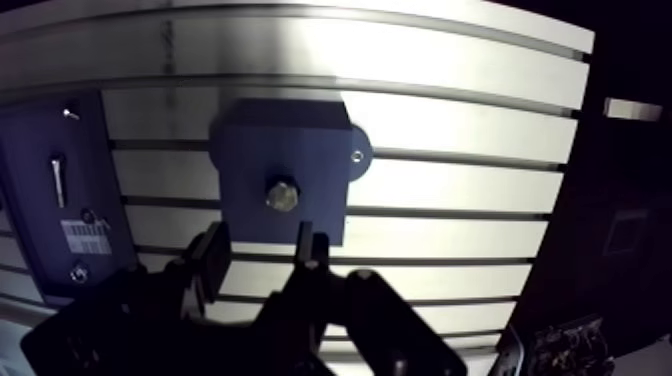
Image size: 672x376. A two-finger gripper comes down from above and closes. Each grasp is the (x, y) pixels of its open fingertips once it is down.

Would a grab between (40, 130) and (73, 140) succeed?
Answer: No

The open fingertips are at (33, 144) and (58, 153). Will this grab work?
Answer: No

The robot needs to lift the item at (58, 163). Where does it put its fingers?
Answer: [[43, 175], [75, 182]]

